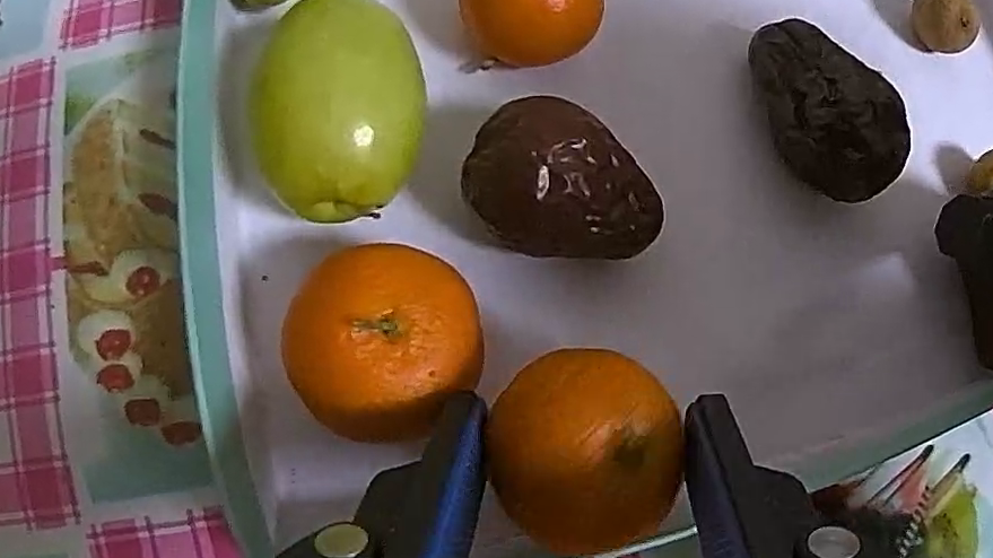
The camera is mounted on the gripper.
Starting at the small orange @ column 382, row 332 in the picture, which horizontal direction leads toward the dark avocado @ column 545, row 174, right or left?
Answer: right
Two claims: the small orange @ column 382, row 332 is to the left of the dark avocado @ column 545, row 174, or the small orange @ column 382, row 332 is to the right of the dark avocado @ column 545, row 174, from the camera's view. Which direction appears in the true claim: right or left?
Answer: left
With image rows numbered from the top starting at zero, is the row number of the small orange @ column 382, row 332 larger than that of the dark avocado @ column 545, row 174?
Answer: yes
